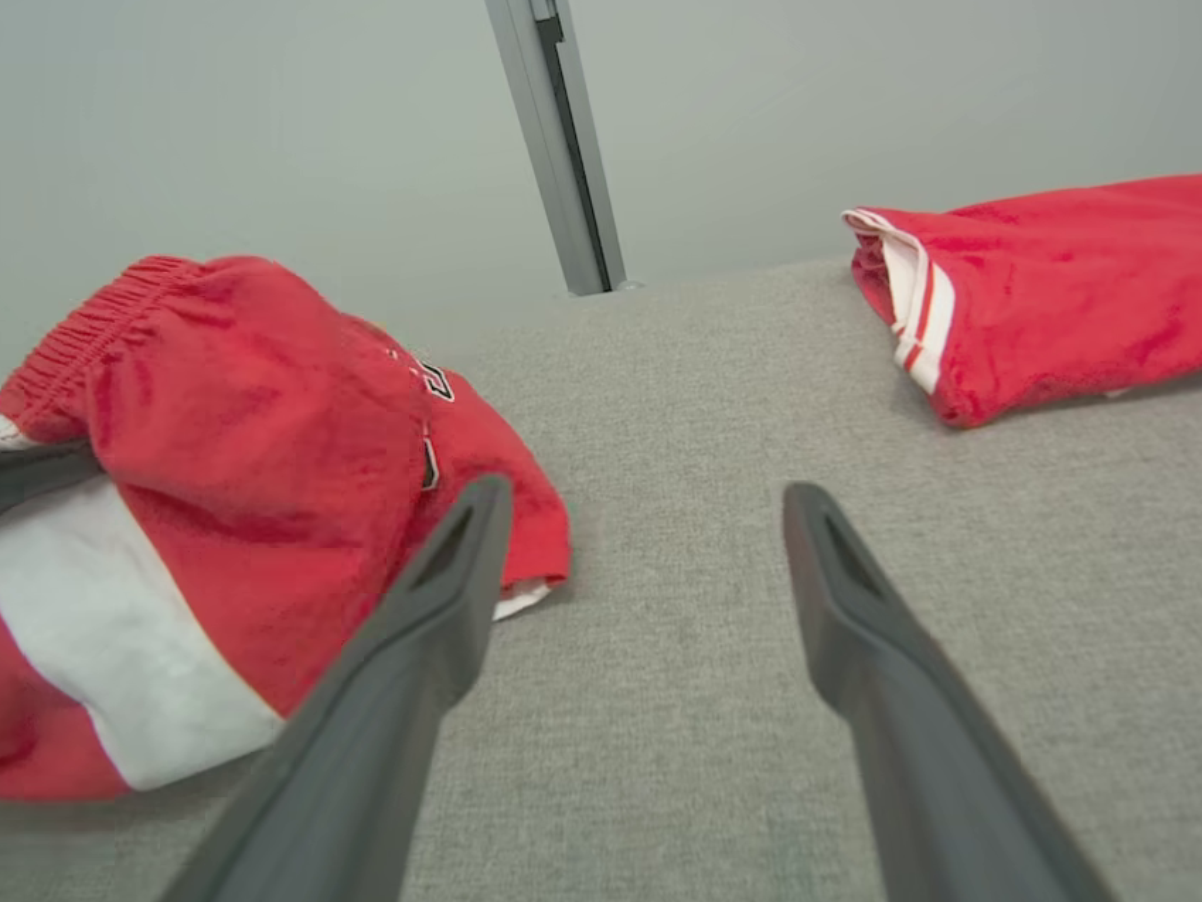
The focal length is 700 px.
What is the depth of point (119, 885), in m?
0.17
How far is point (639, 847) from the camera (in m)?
0.16
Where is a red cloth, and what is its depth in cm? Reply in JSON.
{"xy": [1063, 293], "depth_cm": 26.8}
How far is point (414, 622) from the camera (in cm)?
7.8
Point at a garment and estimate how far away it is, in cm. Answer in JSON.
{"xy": [82, 650], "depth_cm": 16.7}
